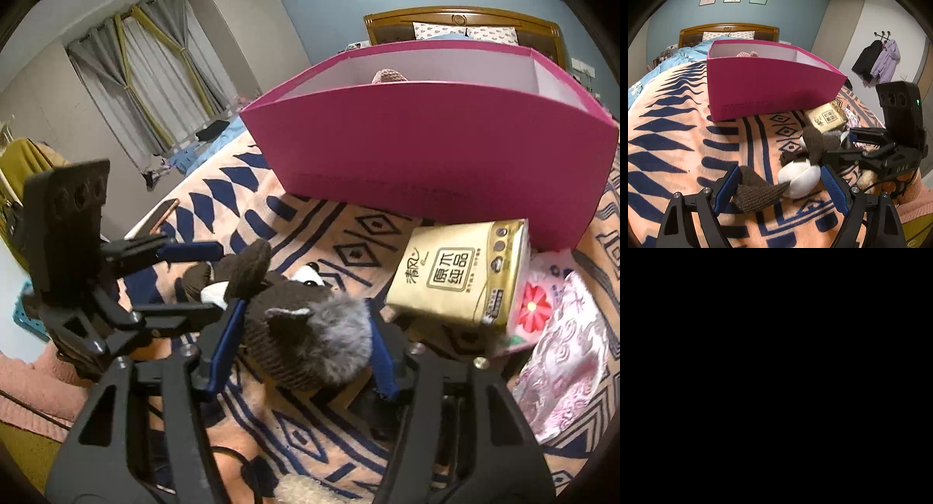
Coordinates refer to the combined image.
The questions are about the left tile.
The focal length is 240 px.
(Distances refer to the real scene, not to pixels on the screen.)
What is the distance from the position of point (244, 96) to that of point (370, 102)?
2678 millimetres

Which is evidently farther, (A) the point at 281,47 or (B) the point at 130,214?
(A) the point at 281,47

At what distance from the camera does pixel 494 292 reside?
2.79 inches

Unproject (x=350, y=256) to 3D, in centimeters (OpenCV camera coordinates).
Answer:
(3.7, 1.0, 17.5)

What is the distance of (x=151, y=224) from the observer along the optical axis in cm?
37.1

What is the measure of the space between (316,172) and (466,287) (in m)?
0.154

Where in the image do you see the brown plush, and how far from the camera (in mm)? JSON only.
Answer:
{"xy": [303, 341], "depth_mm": 95}

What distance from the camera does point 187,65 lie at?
1.697 meters

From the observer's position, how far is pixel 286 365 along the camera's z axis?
0.096 m

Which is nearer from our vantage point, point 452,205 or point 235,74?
point 452,205

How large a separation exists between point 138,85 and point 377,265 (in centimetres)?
259.9

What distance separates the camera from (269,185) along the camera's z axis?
0.911 feet

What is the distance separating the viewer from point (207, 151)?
38.70 inches

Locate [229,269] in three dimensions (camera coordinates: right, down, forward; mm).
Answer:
(-44, 16, 144)

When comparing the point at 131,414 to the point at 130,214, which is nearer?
the point at 131,414

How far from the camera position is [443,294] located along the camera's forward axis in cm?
9.3

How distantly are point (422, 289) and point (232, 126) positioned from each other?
1.149 metres

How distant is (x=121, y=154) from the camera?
1419 mm
